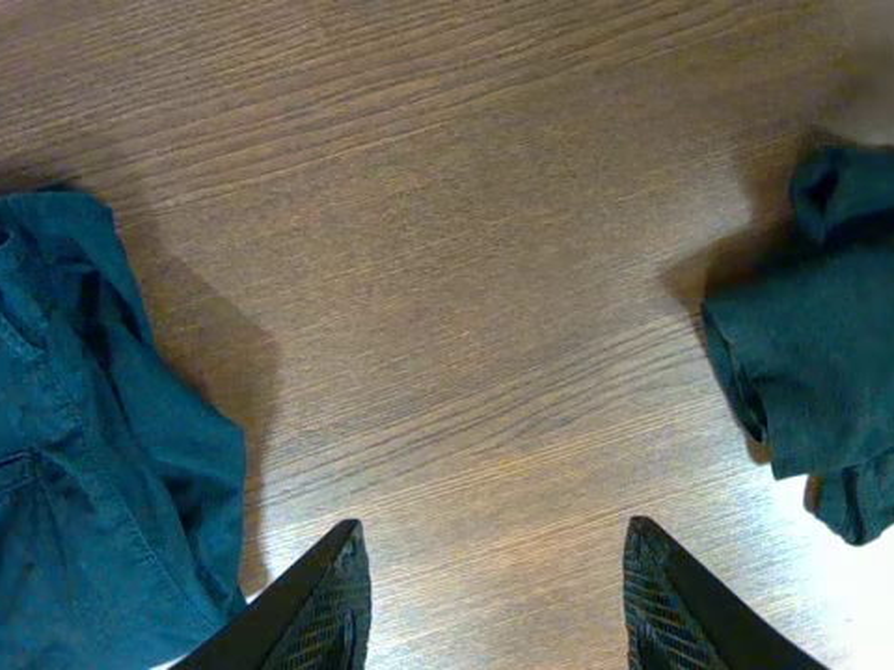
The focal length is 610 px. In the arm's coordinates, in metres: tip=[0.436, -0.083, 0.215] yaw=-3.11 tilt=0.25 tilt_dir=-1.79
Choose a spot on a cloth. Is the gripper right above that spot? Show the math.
Cloth: pixel (75, 466)
Where the gripper would land: (472, 309)
Gap right in the image ≈ -0.178 m
Gap up in the image ≈ -0.063 m
Image right, in the arm's axes = (cos(yaw), sin(yaw)) = (cos(-3.11), sin(-3.11)) = (-1.000, -0.032)
Image up, in the arm's axes = (-sin(yaw), cos(yaw)) = (0.032, -1.000)
Move = gap right × image right + gap up × image up = -0.178 × (-1.000, -0.032) + (-0.063) × (0.032, -1.000) = (0.176, 0.069) m
Target = tip + move = (0.436, -0.083) + (0.176, 0.069) = (0.612, -0.014) m
Length of the move = √(0.176² + 0.069²) = 0.189 m
Lined up (within 0.02 m)? 0.189 ≥ 0.02, so no
